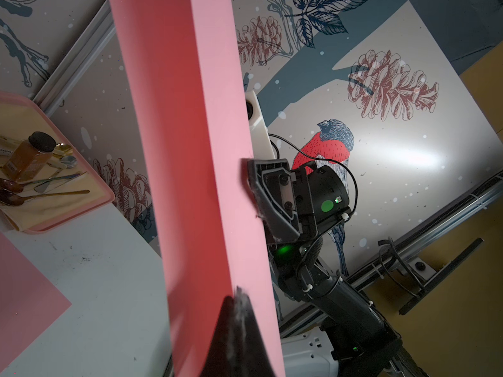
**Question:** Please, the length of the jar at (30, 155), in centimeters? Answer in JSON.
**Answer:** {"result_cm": 11.7}

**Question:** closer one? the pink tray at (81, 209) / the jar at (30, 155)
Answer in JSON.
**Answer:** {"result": "jar"}

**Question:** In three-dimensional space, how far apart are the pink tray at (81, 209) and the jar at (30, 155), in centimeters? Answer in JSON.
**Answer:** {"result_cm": 15.7}

